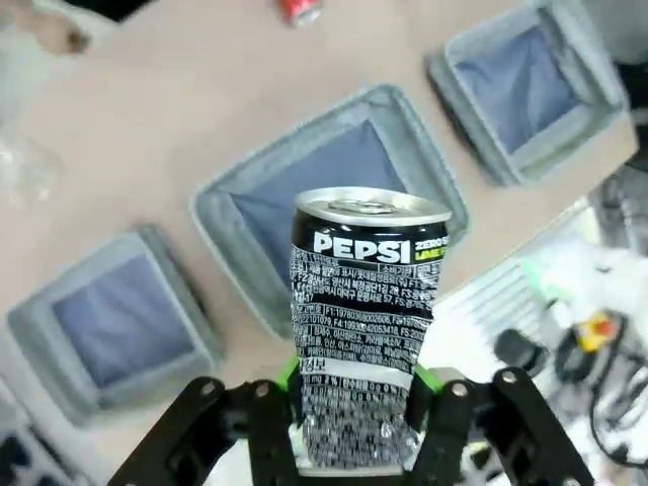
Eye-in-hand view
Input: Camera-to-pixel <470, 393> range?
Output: It's about 10.1 centimeters away.
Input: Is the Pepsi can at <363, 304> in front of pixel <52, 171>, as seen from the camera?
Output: Yes.
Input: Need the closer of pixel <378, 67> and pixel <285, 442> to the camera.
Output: Looks like pixel <285, 442>.
